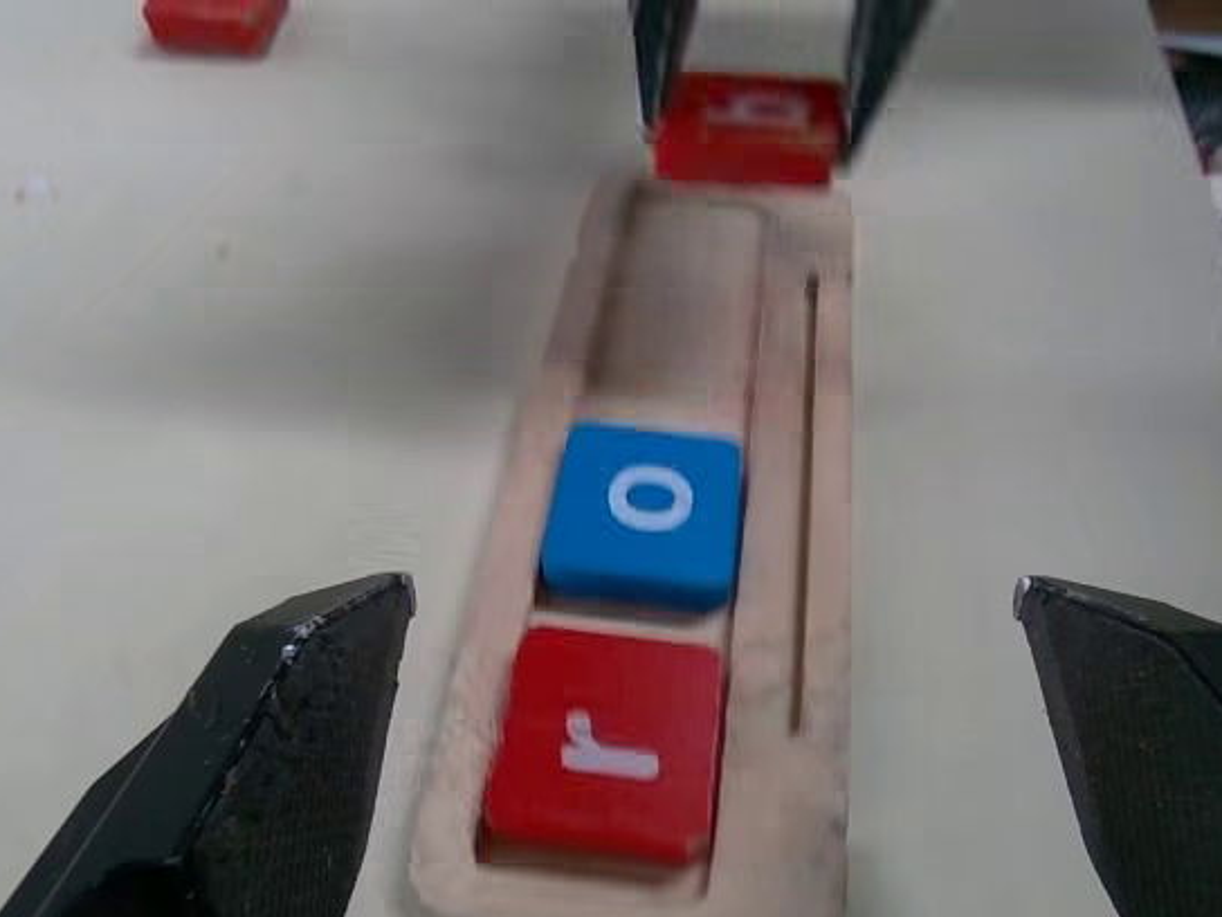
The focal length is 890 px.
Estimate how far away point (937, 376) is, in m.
0.18
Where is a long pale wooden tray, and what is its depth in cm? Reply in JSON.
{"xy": [704, 320], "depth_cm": 18.6}
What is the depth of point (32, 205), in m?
0.20
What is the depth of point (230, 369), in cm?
17.8
